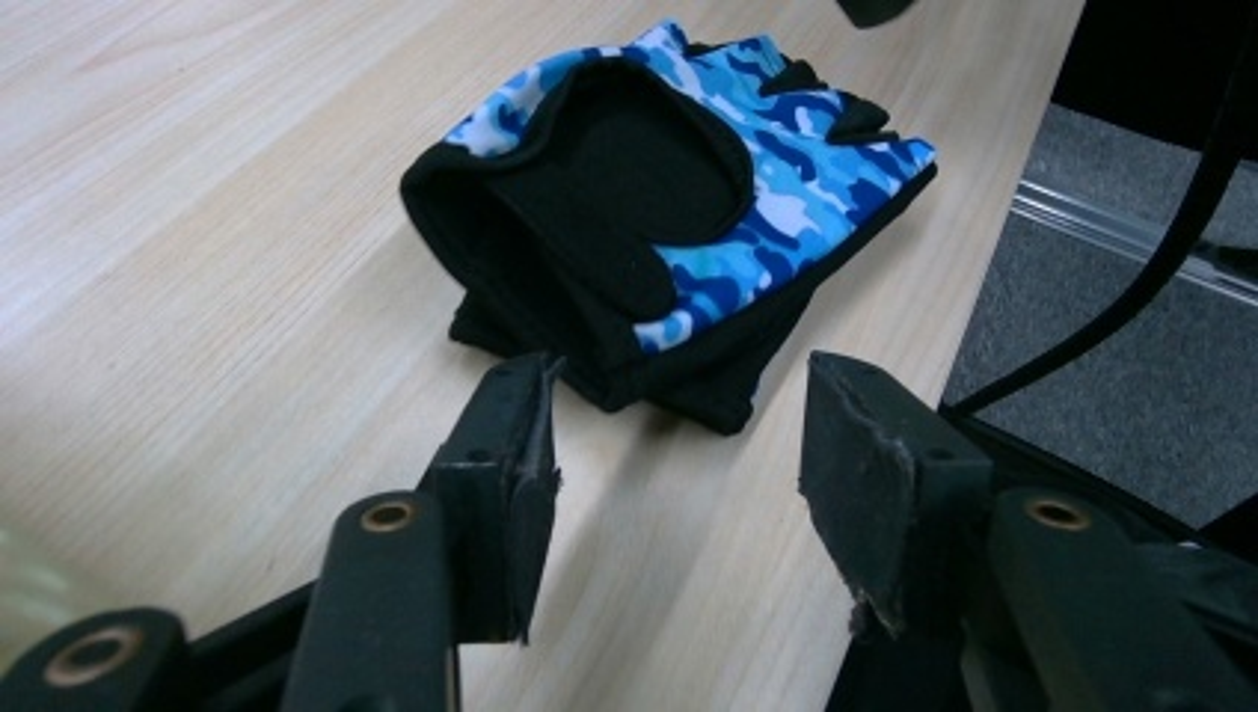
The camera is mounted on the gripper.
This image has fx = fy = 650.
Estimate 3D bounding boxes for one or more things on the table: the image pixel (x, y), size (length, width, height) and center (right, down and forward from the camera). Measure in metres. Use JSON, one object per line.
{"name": "blue camouflage fingerless glove", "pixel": [657, 215], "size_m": [0.114, 0.081, 0.038], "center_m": [0.015, -0.038, 0.155]}

